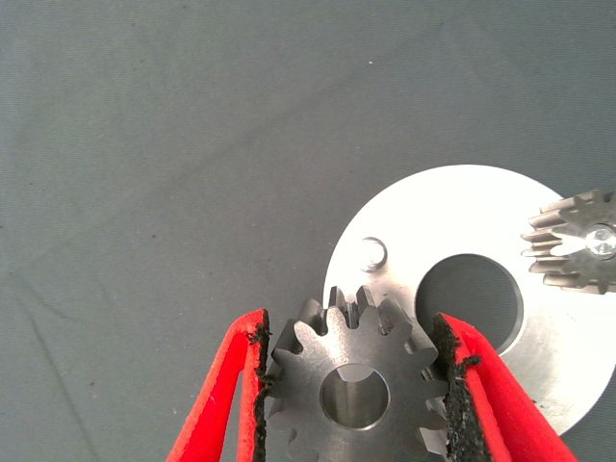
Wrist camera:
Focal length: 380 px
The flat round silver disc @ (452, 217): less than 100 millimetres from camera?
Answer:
no
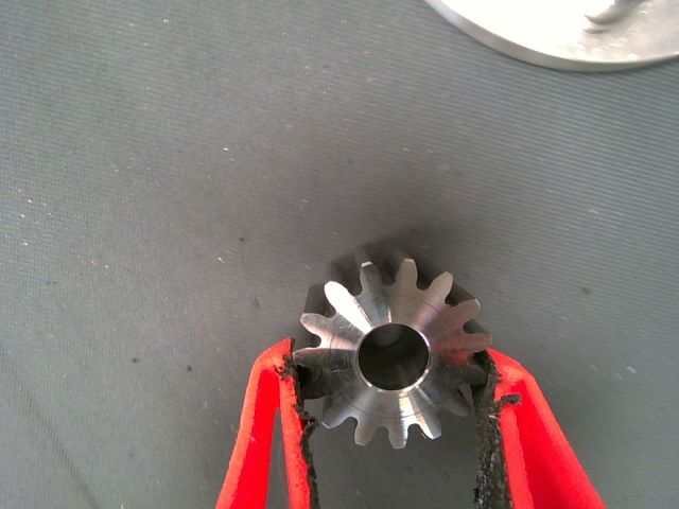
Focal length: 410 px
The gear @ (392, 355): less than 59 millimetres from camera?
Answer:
no
